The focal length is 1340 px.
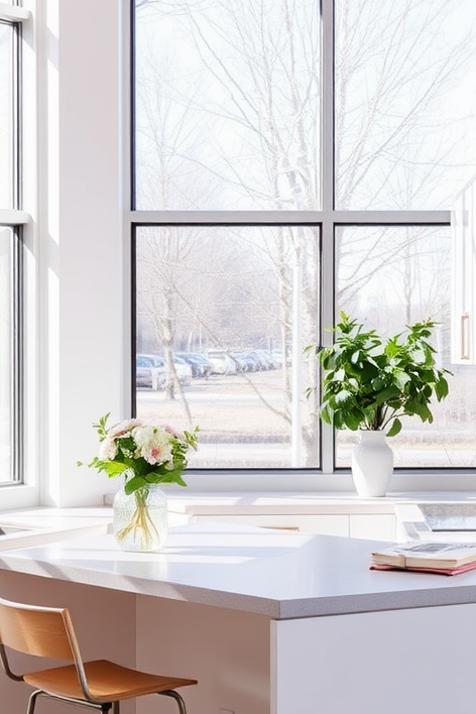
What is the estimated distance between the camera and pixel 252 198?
5546 mm

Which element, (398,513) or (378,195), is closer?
(398,513)

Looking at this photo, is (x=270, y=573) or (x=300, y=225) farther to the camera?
(x=300, y=225)

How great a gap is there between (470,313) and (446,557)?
72.4 inches

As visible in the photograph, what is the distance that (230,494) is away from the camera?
209 inches

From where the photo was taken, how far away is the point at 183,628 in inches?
136

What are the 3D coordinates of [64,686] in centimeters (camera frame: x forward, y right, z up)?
(310, -41, -77)

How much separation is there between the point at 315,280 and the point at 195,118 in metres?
0.83

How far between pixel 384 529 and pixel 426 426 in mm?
735

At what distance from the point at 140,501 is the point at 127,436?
177mm

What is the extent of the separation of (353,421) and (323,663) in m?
2.31

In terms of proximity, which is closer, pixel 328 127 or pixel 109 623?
pixel 109 623

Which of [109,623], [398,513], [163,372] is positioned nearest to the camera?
[109,623]

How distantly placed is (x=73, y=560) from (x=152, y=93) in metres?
2.79

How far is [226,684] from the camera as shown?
3312mm

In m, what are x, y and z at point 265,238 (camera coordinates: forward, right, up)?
(5.56, 0.11, 0.49)

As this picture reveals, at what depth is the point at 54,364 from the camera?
5.17 m

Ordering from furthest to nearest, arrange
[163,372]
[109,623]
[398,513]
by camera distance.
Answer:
[163,372] → [398,513] → [109,623]

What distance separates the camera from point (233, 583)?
9.64 ft

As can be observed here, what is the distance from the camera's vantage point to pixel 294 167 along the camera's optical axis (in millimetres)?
5558

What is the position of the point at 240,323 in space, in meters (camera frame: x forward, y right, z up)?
(5.54, 0.01, 0.14)

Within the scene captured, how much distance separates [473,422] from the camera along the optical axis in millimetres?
5507

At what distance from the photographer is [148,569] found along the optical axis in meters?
3.12
